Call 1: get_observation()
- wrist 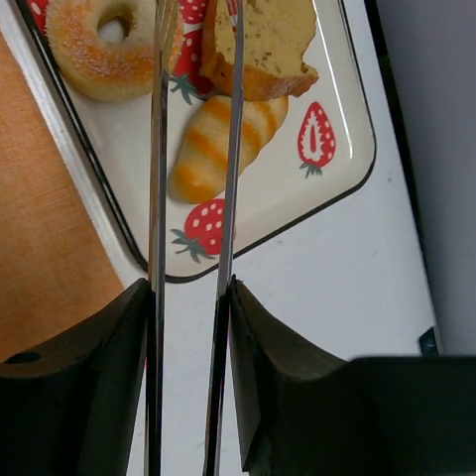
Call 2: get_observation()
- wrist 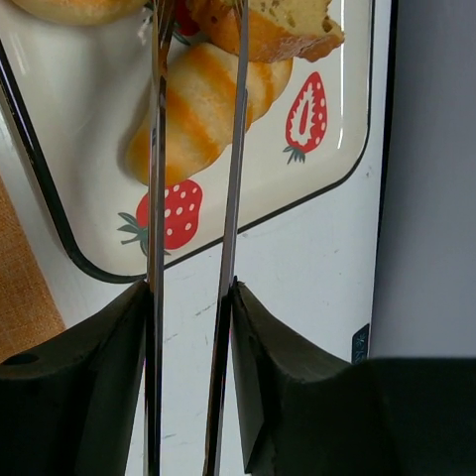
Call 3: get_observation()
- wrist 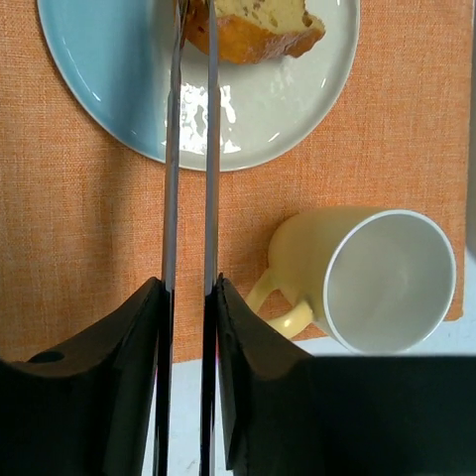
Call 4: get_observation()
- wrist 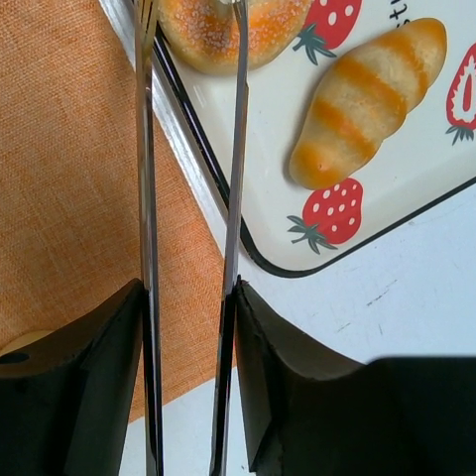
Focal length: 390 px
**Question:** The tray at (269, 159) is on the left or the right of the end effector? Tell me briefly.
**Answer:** Easy: right.

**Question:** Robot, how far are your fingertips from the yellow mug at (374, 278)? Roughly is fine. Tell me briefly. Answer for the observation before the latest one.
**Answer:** 0.16 meters away.

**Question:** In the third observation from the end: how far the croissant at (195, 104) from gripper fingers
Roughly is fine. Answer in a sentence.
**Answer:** It measures 0.11 meters.

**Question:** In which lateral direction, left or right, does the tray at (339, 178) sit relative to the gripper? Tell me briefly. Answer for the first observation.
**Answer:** right

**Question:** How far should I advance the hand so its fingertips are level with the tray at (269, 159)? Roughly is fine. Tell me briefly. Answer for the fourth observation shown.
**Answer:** 0.13 meters or so.

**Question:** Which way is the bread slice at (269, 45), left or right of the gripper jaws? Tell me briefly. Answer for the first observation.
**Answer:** Right, that's it.

